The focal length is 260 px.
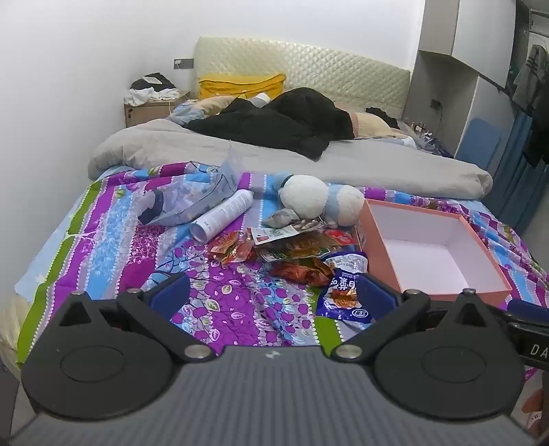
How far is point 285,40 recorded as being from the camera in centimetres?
172.9

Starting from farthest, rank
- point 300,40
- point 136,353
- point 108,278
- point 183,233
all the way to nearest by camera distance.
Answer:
point 300,40 → point 183,233 → point 108,278 → point 136,353

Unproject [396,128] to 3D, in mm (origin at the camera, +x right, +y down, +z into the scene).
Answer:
(809, -578, 1500)

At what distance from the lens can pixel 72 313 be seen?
0.222 feet

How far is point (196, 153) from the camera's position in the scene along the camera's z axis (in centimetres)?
82.1

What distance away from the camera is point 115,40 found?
116.3 centimetres

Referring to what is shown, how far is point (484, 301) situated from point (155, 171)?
949 mm

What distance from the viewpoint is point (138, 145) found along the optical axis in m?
0.803

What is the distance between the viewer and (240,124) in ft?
3.029

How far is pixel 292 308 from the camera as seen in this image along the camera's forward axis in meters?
0.465

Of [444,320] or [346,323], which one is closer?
[444,320]

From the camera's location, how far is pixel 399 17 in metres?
1.533

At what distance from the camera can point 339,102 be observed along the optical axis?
1.919 m

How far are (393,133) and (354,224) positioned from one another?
0.971 meters

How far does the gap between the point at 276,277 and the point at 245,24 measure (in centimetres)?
201.6

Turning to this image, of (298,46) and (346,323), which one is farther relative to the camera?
(298,46)

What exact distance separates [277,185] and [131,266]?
0.447m

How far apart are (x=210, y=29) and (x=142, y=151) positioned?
1546 mm

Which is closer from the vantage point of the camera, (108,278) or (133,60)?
(108,278)

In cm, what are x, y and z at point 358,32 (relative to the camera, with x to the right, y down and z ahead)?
(70.2, -152.5, 166.4)

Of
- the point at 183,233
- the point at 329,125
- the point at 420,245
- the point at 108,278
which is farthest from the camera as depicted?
the point at 329,125

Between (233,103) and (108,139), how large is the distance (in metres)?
0.567

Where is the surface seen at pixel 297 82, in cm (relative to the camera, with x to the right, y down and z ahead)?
(18.5, -105.4, 185.0)
